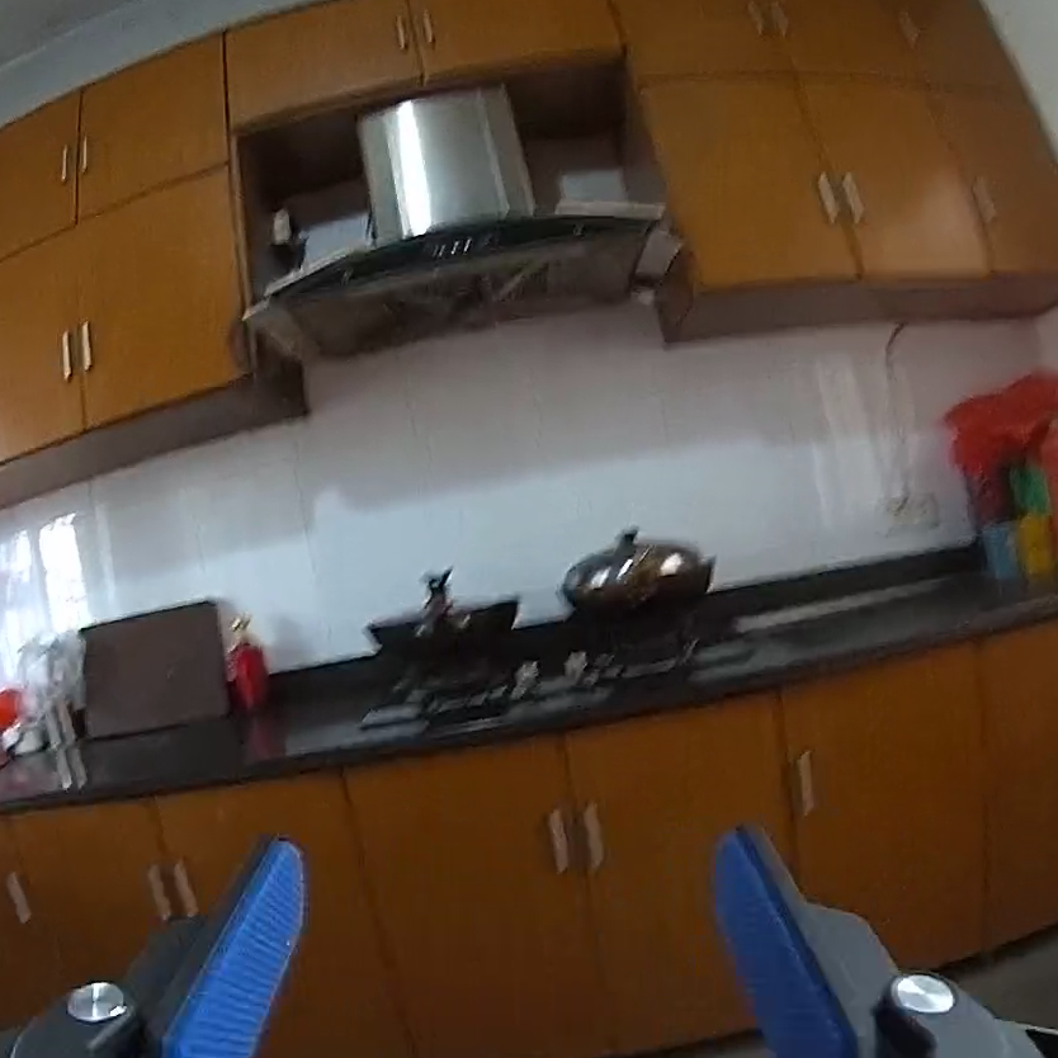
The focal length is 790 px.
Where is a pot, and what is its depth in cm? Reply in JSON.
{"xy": [636, 571], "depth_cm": 146.7}
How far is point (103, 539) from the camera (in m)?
1.888
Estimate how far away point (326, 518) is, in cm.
185.5
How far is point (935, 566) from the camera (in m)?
1.792
